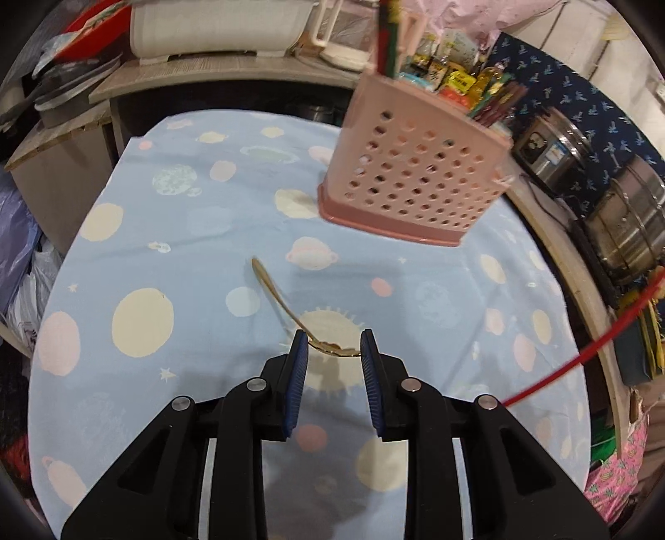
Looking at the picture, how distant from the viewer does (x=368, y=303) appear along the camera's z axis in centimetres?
20.8

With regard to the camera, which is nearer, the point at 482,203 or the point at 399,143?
the point at 399,143

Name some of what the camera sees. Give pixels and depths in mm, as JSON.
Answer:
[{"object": "blue planet-print tablecloth", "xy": [166, 258], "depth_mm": 172}, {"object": "pink perforated utensil holder", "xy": [416, 175], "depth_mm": 203}, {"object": "gold spoon", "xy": [287, 310], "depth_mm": 183}]

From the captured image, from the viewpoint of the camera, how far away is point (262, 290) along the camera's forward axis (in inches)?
7.28

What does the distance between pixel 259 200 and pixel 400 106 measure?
0.153m

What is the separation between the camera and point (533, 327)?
26.0 centimetres

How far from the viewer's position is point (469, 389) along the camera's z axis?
7.35 inches

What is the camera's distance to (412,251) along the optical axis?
0.856 feet

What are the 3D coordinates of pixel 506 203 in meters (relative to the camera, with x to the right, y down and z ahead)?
(0.381, -0.146, 0.457)

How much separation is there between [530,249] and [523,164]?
44.1 cm

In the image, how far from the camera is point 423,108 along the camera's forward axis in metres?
0.151

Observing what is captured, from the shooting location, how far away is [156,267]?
165 millimetres

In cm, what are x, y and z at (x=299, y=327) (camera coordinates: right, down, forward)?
(-2.4, 4.1, 17.8)

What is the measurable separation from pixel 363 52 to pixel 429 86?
0.326 meters

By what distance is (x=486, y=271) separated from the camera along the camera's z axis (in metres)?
0.286

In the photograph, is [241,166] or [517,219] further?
[517,219]

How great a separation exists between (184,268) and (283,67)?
432 mm

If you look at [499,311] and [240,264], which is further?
[499,311]
